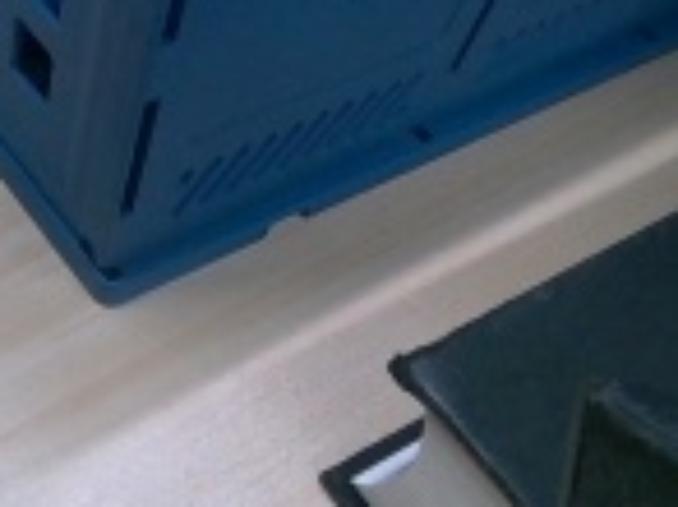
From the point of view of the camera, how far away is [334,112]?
0.20 metres

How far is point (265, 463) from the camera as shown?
0.566ft

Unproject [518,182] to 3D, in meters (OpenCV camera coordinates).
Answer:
(0.038, -0.015, 0.241)

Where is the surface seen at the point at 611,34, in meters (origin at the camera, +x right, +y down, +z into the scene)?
(0.062, -0.051, 0.271)

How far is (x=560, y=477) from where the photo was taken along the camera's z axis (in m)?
0.14

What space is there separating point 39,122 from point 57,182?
1.1 centimetres

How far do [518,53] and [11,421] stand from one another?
0.14 m

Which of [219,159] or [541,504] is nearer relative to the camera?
[541,504]

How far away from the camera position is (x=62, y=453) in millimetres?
160

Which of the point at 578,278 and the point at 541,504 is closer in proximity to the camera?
the point at 541,504

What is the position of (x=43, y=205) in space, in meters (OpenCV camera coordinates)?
(-0.055, -0.010, 0.184)

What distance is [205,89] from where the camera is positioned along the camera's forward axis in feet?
0.52

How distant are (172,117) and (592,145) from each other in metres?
0.13

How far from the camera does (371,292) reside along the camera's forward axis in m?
0.21

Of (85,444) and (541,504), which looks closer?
(541,504)

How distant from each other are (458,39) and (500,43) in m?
0.02

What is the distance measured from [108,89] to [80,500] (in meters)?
0.07

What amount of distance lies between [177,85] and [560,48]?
0.419 feet

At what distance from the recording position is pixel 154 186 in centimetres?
16.8

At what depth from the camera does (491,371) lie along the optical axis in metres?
0.15

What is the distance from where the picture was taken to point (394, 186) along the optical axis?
0.23m
